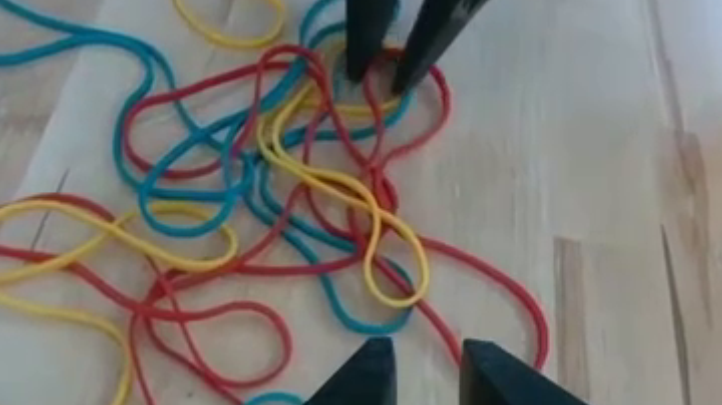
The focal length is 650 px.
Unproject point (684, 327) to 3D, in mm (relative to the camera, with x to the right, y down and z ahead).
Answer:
(113, 44, 221)

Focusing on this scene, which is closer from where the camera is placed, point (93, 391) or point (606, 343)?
point (93, 391)

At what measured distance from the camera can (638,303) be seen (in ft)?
0.733

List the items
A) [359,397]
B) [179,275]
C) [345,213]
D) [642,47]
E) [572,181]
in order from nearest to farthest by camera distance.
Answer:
[359,397] < [179,275] < [345,213] < [572,181] < [642,47]

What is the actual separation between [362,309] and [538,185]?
3.39 inches

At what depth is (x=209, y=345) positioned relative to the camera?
0.624ft

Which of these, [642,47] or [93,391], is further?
[642,47]

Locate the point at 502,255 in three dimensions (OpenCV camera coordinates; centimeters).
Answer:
(4.9, 1.9, 22.4)

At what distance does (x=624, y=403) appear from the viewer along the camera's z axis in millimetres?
202

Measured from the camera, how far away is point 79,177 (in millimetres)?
214

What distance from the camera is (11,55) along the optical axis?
23.3 cm

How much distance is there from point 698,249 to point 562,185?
0.185 ft

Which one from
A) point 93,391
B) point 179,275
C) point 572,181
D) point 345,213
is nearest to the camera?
point 93,391

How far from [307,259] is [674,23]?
217 mm

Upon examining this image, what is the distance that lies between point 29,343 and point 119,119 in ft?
0.268

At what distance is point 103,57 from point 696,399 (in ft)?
0.776

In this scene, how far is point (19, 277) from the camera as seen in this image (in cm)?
19.0

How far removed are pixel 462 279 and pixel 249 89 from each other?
0.103 metres

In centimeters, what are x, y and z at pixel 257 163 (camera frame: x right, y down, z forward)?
(-3.5, -1.3, 22.6)

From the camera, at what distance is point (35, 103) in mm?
226

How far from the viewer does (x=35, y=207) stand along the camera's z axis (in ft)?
0.645

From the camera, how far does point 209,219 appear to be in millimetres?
212

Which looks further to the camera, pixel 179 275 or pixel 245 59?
pixel 245 59
